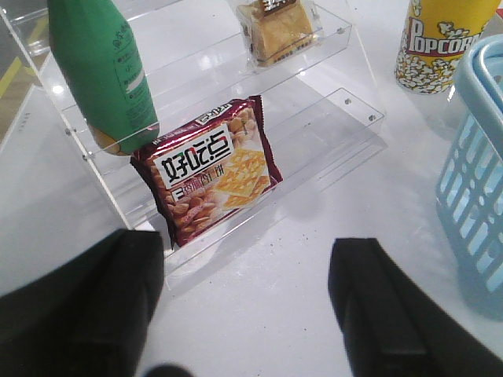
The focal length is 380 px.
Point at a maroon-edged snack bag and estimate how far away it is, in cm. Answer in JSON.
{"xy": [208, 169], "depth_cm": 38.4}
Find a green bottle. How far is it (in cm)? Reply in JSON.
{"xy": [93, 45], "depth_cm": 29.6}
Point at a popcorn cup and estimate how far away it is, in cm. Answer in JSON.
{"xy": [441, 29], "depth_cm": 49.4}
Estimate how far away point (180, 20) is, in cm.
73.9
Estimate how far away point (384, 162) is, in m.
0.497
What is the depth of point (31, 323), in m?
0.068
